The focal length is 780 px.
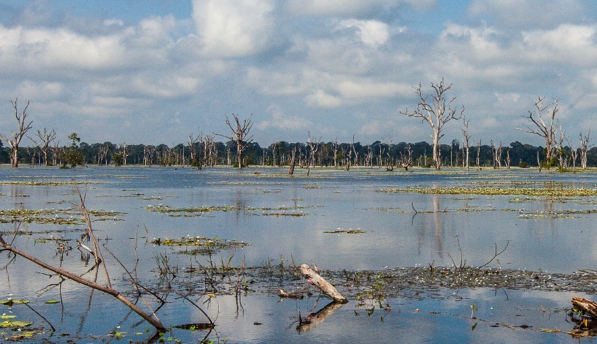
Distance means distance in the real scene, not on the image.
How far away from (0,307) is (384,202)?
28102 mm

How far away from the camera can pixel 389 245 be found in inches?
874

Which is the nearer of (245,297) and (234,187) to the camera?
(245,297)

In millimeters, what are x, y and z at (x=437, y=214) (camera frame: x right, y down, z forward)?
(5881, 1793, 32402)

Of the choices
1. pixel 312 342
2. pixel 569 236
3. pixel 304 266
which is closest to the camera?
pixel 312 342

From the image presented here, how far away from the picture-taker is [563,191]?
51.4 m

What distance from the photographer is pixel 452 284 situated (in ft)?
52.1

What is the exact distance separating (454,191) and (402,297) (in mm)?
37309

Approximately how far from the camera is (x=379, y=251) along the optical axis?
21.0 meters

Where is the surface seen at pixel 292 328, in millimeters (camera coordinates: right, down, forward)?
(-66, 2419, 12425)

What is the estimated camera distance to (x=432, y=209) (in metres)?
35.4

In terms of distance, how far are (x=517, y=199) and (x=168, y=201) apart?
19.1 metres

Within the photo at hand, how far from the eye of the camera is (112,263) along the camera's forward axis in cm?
1899

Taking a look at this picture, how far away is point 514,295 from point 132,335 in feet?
23.1

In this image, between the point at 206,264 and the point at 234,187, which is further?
the point at 234,187

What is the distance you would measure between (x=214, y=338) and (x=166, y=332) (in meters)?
0.84

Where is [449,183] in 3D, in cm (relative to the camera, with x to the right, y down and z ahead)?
(1272, 100, 6455)

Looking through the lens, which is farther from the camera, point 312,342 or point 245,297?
point 245,297

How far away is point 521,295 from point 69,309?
8.20 meters

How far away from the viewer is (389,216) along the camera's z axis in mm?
31756

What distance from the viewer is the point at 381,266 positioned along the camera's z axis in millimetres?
18404

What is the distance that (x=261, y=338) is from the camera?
11.8 m

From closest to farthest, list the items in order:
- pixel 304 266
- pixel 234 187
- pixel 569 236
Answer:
pixel 304 266 < pixel 569 236 < pixel 234 187
